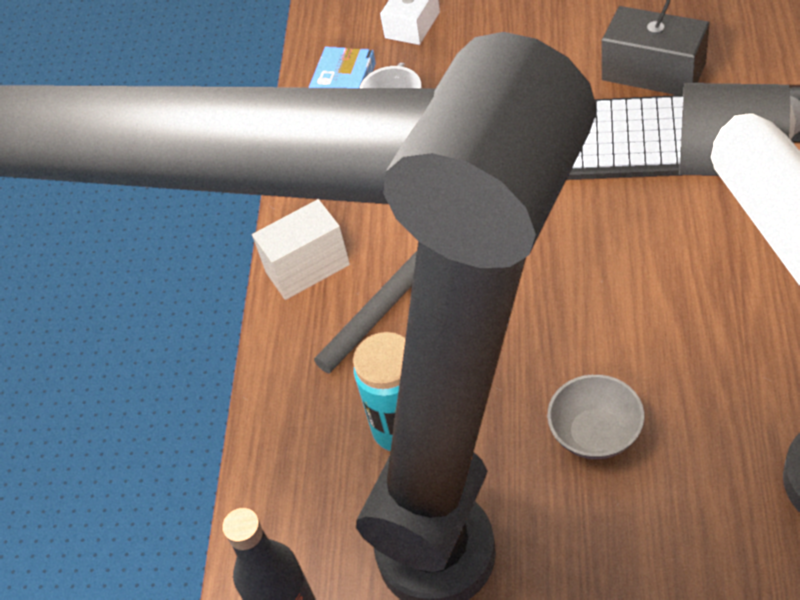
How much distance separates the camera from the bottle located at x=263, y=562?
~1.04 m.
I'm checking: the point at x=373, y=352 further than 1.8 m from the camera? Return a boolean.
False
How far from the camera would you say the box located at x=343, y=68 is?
~1.64 m.
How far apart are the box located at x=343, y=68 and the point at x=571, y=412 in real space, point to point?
~0.62 m.
